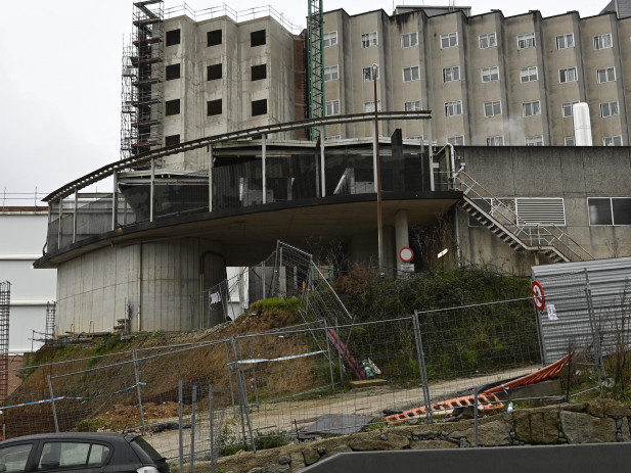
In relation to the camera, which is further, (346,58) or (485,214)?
(346,58)

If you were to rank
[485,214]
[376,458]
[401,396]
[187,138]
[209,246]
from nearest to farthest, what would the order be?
[376,458], [401,396], [485,214], [209,246], [187,138]

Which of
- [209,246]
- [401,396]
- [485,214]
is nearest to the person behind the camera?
[401,396]

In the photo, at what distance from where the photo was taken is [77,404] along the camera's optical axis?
2147 centimetres

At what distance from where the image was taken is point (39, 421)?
21471 mm

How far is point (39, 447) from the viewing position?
413 inches

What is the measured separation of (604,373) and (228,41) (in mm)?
53428

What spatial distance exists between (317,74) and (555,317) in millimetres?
51656

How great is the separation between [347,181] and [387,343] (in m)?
13.5

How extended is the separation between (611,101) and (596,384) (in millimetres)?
54698

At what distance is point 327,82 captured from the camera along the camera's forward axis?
6341 cm

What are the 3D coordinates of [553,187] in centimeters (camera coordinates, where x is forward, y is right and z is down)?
(3010, 893, -184)

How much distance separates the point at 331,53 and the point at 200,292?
116 feet

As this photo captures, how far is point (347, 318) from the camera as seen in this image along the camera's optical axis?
73.8 ft

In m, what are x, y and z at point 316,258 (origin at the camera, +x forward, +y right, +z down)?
(33.42, 0.04, 0.95)

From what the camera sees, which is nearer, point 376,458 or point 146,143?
point 376,458

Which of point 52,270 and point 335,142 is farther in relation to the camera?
point 52,270

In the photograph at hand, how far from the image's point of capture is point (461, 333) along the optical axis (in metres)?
15.6

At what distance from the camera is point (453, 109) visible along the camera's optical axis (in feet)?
207

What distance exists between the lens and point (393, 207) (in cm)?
3030

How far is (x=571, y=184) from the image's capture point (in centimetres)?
3017

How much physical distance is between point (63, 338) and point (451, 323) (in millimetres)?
22787

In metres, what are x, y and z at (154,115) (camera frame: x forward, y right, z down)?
(62.50, -12.71, -9.55)
